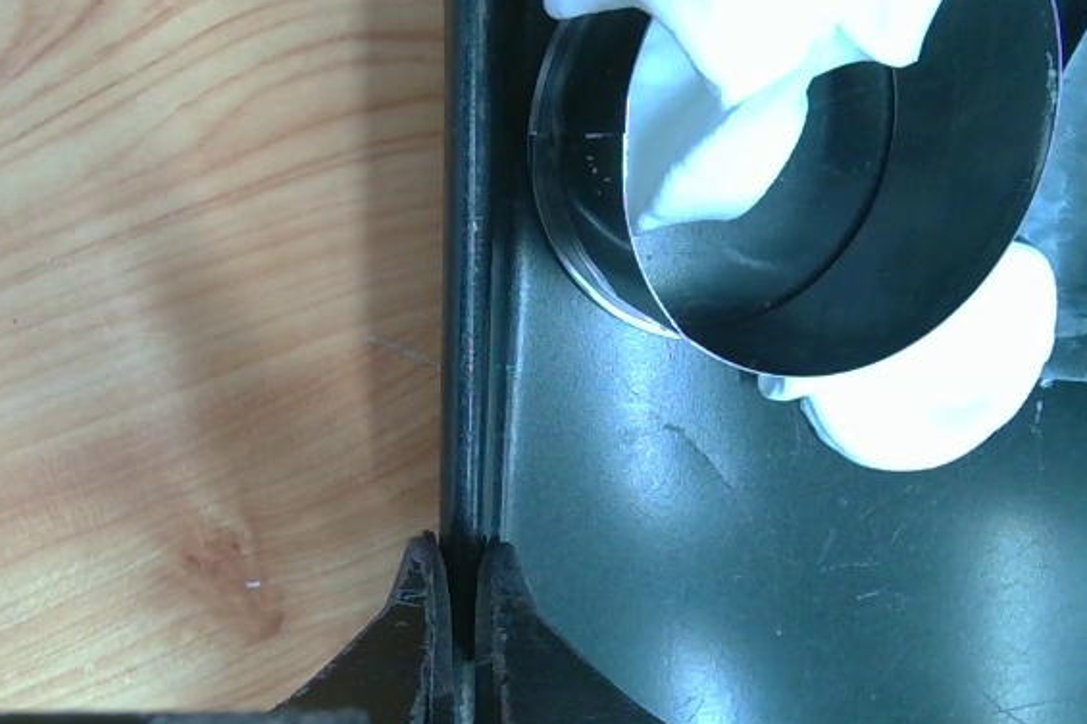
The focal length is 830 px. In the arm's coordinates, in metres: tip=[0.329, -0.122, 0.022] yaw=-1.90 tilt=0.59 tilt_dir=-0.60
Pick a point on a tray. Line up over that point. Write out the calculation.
Tray: at (1012, 599)
Going straight down, the gripper lands at: (456, 531)
Offset right in the image ≈ 0.133 m
Offset up in the image ≈ -0.027 m
Image right, in the arm's axes = (cos(yaw), sin(yaw)) = (cos(-1.90), sin(-1.90)) = (-0.323, -0.946)
Image up, in the arm's axes = (-sin(yaw), cos(yaw)) = (0.946, -0.323)
Move = offset right · image right + offset up · image up = 0.133 · (-0.323, -0.946) + (-0.027) · (0.946, -0.323) = (-0.069, -0.117) m
Target = tip + move = (0.329, -0.122) + (-0.069, -0.117) = (0.260, -0.239) m
Length of the move = √((-0.069)² + (-0.117)²) = 0.136 m
Lined up already (within 0.02 m)? 0.136 ≥ 0.02, so no
